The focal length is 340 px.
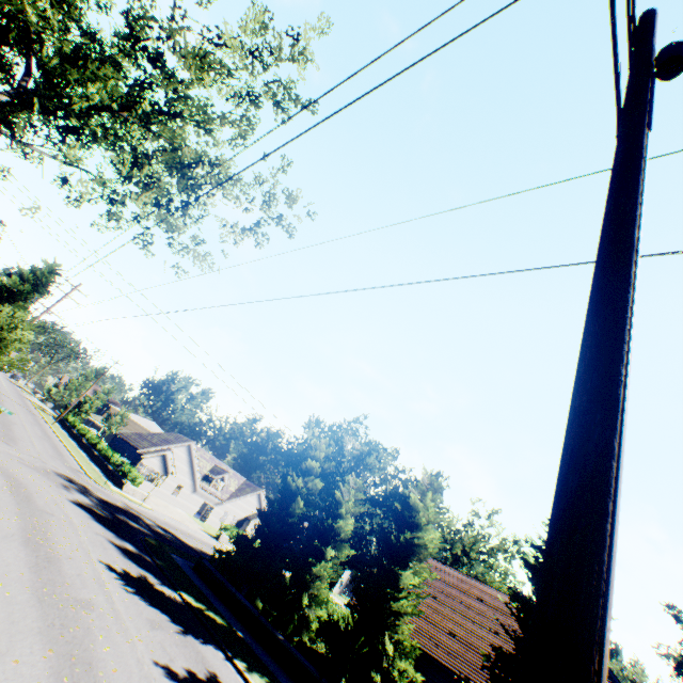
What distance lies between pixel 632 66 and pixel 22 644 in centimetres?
1458

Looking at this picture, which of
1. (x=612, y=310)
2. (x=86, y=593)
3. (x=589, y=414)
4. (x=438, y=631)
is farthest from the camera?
(x=438, y=631)

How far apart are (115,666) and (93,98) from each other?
1669 cm

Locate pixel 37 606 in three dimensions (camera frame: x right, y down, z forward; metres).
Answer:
(-8.06, 7.04, 9.07)

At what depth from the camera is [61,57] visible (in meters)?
10.8

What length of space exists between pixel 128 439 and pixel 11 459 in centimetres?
2789

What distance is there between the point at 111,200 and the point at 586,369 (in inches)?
842

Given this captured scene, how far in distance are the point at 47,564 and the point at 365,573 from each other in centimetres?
1223

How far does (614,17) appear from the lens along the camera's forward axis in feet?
9.16

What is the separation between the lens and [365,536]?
24.4 meters

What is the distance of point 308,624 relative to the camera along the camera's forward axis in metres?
16.6

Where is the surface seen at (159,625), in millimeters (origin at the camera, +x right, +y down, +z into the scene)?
(-6410, 10020, 12031)

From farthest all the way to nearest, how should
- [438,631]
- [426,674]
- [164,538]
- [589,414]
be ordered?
[164,538] → [438,631] → [426,674] → [589,414]

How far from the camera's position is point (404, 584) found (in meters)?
15.9

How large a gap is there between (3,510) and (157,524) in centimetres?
1674

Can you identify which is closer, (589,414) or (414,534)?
(589,414)

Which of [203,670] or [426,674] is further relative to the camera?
[426,674]

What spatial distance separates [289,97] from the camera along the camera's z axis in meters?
14.8

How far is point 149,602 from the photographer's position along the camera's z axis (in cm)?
1335

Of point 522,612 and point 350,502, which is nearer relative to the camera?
point 522,612

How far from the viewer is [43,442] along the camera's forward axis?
1256 inches

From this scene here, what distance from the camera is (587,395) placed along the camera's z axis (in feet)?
5.08

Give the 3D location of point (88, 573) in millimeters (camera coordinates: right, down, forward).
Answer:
(-9295, 8512, 12523)
